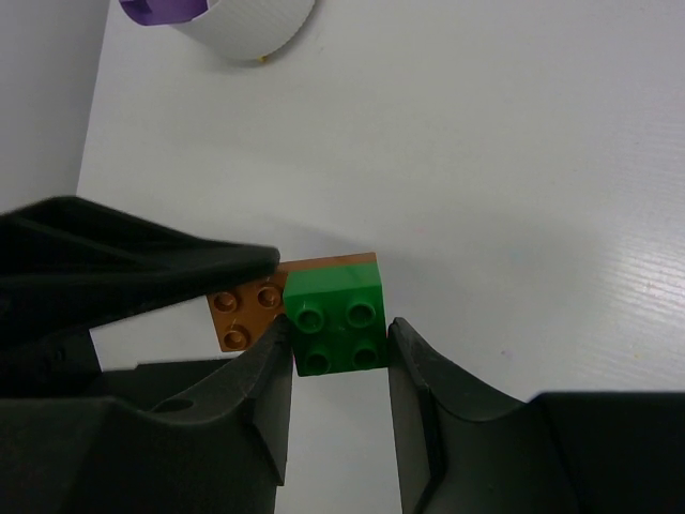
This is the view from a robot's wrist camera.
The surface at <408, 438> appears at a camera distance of 99 mm.
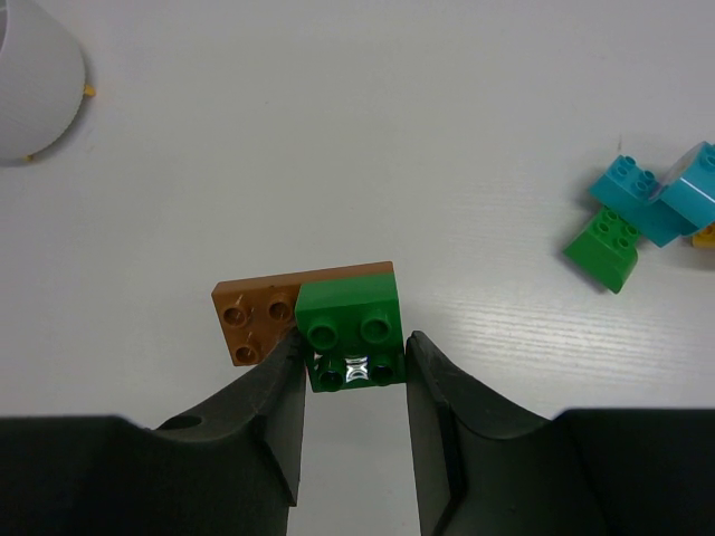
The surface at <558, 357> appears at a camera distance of 319 mm.
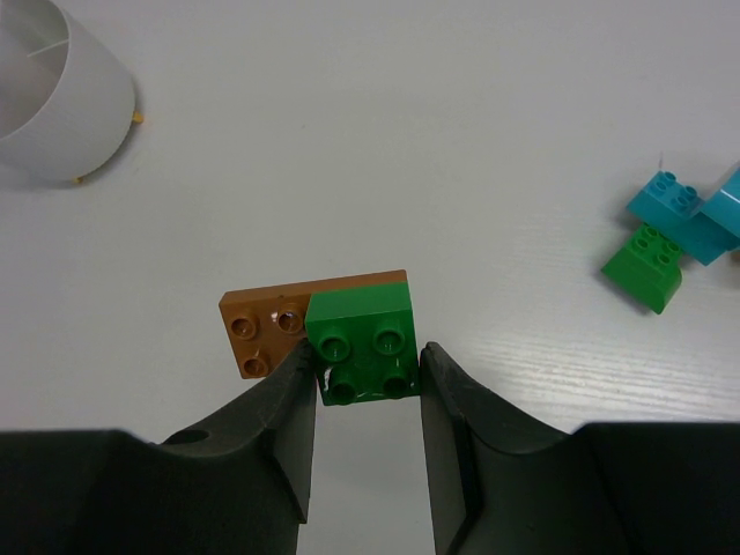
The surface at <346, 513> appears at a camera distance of 329 mm.
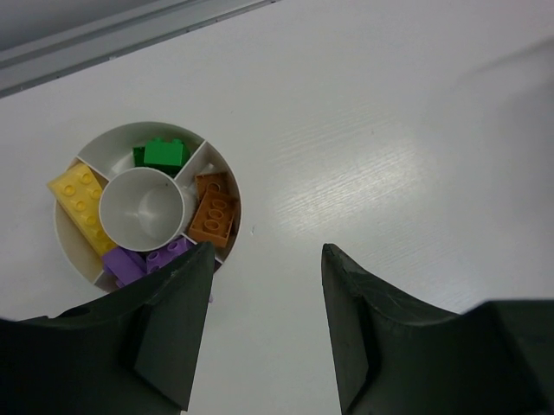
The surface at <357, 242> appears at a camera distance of 384 mm.
